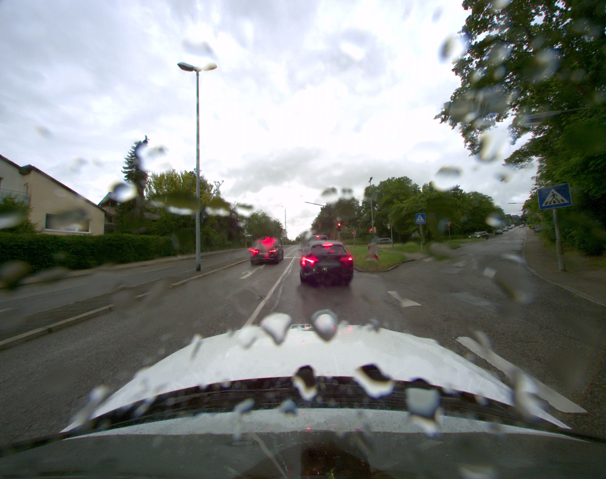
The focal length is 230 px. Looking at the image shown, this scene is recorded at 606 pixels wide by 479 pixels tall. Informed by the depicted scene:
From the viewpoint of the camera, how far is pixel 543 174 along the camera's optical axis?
11004 mm

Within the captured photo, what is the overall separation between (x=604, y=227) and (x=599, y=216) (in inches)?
52.1

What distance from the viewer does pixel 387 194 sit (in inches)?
1952

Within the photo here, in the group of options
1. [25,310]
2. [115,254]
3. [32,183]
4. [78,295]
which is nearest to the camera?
[25,310]

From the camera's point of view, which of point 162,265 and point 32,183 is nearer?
point 162,265

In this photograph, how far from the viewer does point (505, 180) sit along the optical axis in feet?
83.7

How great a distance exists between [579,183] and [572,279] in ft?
12.1

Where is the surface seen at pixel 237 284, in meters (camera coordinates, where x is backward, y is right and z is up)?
(-7.86, -2.41, -1.59)

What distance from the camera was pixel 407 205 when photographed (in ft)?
70.0

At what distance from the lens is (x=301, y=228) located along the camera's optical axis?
747cm

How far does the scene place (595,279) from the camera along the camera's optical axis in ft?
22.1

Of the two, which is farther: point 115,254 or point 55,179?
point 55,179

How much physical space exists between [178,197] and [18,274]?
16.7 m

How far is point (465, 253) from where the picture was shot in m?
16.8

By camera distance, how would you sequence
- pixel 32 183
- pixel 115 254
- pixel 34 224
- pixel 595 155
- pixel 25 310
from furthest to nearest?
pixel 32 183 → pixel 115 254 → pixel 34 224 → pixel 595 155 → pixel 25 310

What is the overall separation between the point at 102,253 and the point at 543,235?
32117mm

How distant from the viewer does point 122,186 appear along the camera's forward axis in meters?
28.8

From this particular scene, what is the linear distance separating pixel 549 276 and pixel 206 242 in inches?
1371

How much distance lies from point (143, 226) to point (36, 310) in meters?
24.9

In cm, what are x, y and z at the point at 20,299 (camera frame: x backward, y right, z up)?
(-675, -854, -179)

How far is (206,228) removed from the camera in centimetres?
3895

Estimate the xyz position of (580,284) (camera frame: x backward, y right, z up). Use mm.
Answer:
(-6174, 7443, -1248)

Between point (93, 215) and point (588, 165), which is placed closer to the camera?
point (588, 165)
